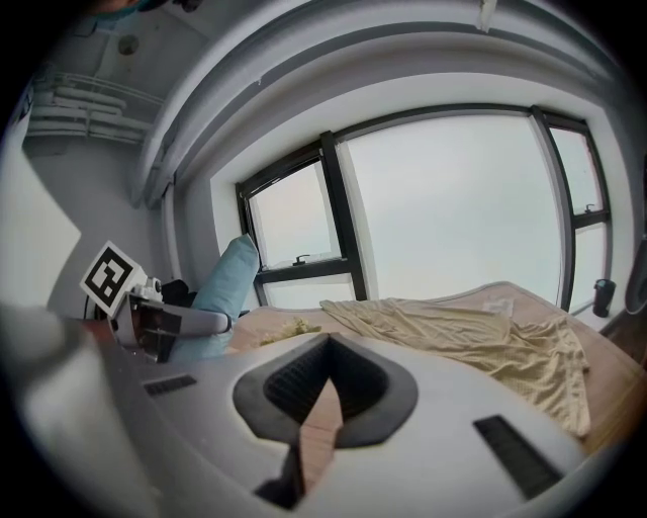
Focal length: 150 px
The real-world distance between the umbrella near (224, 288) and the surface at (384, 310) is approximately 55 cm.
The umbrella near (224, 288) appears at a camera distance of 18 cm.
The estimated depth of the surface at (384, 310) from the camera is 56 cm.
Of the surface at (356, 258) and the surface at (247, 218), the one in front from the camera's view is the surface at (356, 258).
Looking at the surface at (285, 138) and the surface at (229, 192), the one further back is the surface at (229, 192).
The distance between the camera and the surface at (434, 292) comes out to 84 cm.
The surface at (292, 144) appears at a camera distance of 93 cm.
